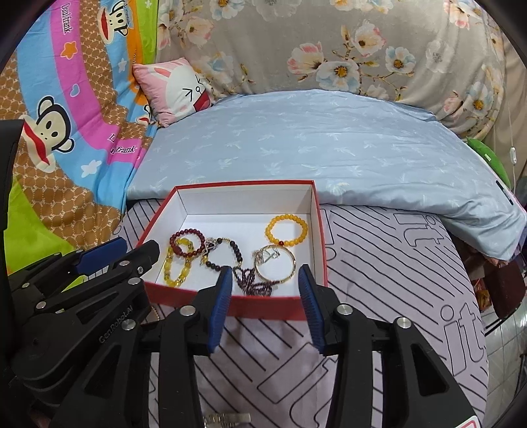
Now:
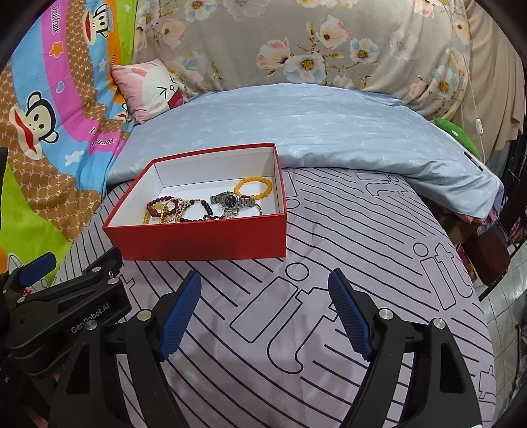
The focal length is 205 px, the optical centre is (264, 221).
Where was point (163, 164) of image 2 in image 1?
[188, 192]
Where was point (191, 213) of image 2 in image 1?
[219, 255]
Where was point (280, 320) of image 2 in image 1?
[305, 385]
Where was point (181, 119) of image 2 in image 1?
[206, 127]
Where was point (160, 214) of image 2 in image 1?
[185, 254]
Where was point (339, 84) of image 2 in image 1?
[373, 94]
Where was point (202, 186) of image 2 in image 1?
[230, 219]
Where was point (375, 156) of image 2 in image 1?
[416, 196]
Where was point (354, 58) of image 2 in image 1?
[390, 67]
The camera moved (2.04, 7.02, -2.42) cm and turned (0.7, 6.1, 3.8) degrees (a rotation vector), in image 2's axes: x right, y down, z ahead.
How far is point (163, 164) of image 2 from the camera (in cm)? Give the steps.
In image 1: (188, 192)
Lens distortion: too large to triangulate
Depth ~ 33.5 cm
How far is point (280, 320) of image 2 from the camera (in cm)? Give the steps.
In image 1: (305, 385)
Lens distortion: too large to triangulate
Depth ~ 18.0 cm
